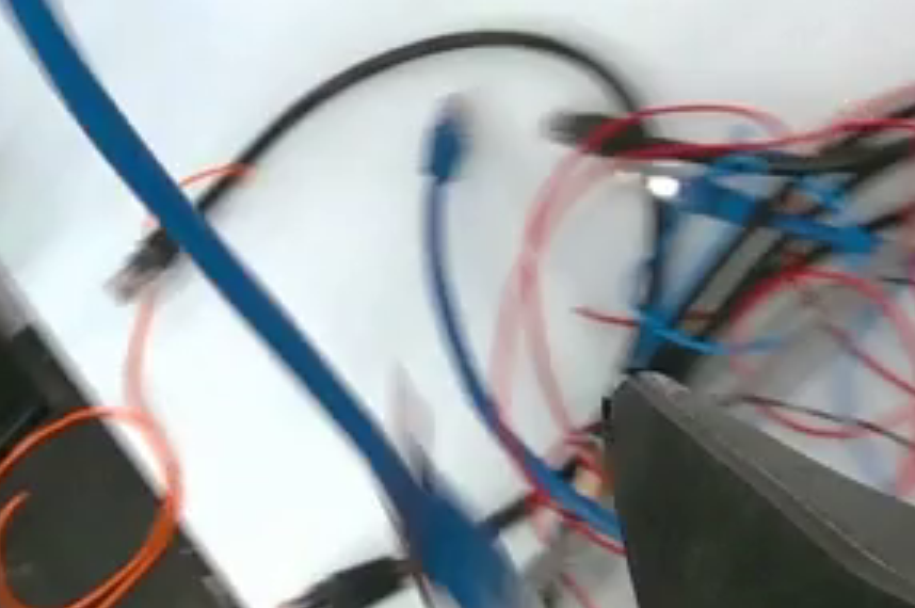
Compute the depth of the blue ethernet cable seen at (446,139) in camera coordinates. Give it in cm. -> About 46.1 cm.
